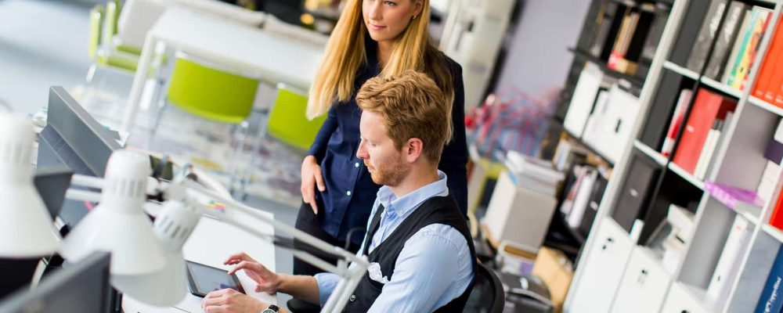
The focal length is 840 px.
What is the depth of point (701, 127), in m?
3.297
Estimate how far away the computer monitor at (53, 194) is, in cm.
117.7
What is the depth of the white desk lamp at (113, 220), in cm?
96.1
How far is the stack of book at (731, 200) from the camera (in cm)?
295.3
